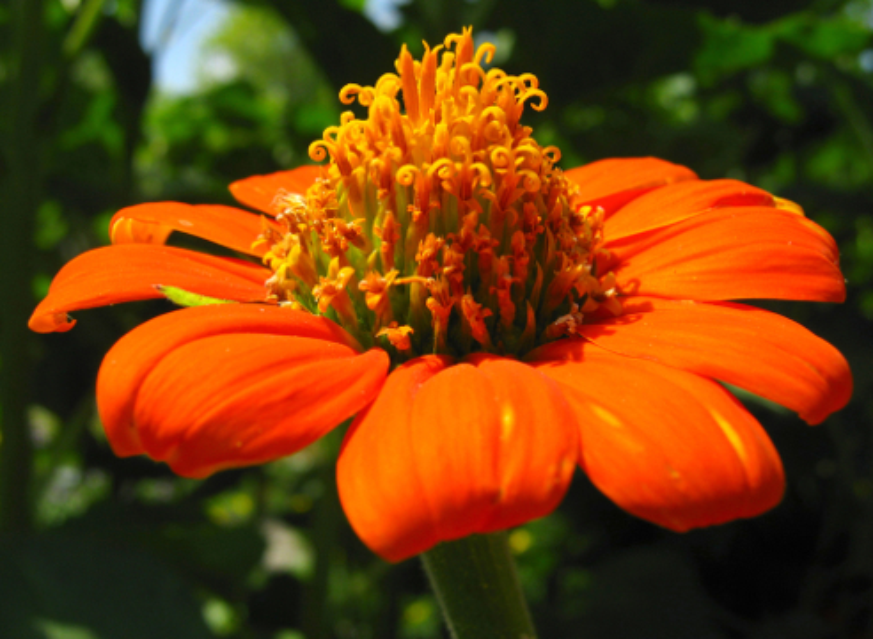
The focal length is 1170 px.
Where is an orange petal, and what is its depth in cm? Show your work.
Pixel: (726, 352)
Edge pixels: (542, 348), (850, 377)
Size in the image = √((850 - 542)² + (377 - 348)²) = 309 px
Real size ≈ 2.5 cm
Depth = focal length × real size / size in the image = 1170 × 2.5 / 309 = 9.5 cm
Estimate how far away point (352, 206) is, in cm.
10.9
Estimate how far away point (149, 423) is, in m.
0.087
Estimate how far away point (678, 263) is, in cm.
10.8
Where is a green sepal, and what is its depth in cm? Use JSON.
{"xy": [188, 297], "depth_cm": 10.4}
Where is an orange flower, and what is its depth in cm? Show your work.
Pixel: (471, 322)
Edge pixels: (38, 307), (840, 357)
Size in the image = √((840 - 38)² + (357 - 307)²) = 804 px
Real size ≈ 6.9 cm
Depth = focal length × real size / size in the image = 1170 × 6.9 / 804 = 10.0 cm
